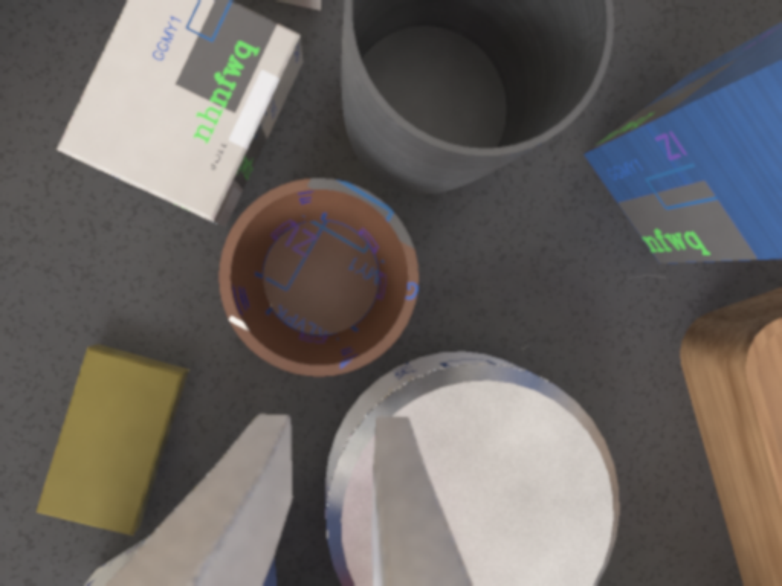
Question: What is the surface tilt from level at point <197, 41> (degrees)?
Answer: 0

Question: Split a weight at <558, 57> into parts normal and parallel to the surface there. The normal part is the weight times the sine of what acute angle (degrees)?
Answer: 1

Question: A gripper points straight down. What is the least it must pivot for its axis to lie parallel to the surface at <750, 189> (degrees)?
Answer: 0

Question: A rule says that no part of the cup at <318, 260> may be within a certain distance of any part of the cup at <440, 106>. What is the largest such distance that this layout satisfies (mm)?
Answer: 10

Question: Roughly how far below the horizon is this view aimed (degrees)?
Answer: 83

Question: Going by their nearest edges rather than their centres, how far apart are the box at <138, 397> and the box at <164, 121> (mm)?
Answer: 46

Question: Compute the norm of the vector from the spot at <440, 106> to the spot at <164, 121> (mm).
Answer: 82

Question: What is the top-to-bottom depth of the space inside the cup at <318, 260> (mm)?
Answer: 31

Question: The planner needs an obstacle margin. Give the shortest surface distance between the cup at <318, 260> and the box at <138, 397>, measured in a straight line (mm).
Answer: 30

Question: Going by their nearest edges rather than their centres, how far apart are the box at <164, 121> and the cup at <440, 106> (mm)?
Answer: 15

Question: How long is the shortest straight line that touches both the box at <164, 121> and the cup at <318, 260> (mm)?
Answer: 11

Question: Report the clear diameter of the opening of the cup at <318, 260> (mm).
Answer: 46

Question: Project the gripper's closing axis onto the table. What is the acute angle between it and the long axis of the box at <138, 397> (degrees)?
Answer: 74

